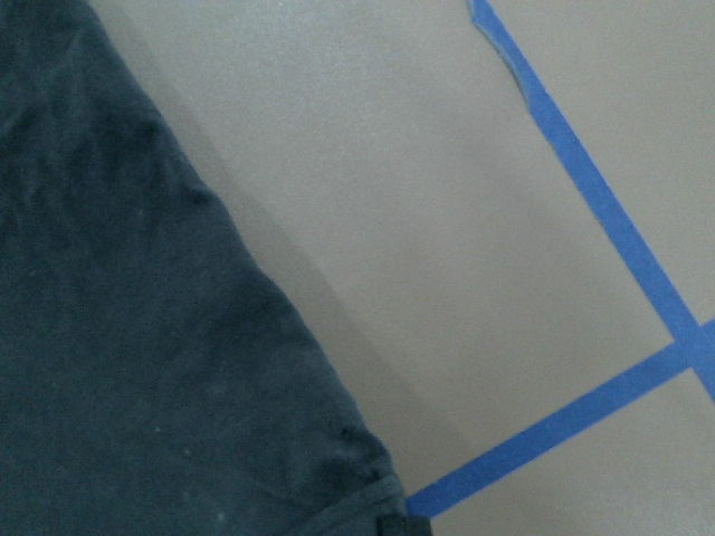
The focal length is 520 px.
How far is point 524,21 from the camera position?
19.5 centimetres

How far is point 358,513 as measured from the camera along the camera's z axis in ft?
0.517

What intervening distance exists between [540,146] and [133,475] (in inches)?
7.27

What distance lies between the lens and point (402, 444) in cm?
17.8

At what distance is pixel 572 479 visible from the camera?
0.571ft

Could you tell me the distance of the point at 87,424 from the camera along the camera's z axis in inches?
7.12

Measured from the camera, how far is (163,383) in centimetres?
18.0

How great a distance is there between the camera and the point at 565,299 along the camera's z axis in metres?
0.182

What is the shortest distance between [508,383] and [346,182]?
0.302 feet

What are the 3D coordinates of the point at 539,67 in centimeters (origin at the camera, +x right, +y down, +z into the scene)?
(6.7, -7.4, 19.2)

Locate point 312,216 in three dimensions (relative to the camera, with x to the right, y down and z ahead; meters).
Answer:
(-0.017, -0.019, 0.191)

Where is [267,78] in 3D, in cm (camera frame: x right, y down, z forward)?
(-3.5, -7.2, 19.8)

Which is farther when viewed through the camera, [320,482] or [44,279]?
[44,279]

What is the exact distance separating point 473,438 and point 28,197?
0.605 ft

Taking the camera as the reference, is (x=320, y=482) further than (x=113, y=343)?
No

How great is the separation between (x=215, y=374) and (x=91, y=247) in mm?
67

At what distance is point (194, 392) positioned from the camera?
17.8cm

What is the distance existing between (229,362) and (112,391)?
4.4 cm

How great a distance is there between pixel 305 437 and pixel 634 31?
188 millimetres

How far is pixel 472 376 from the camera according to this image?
0.180 metres

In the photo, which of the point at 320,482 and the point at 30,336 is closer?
the point at 320,482
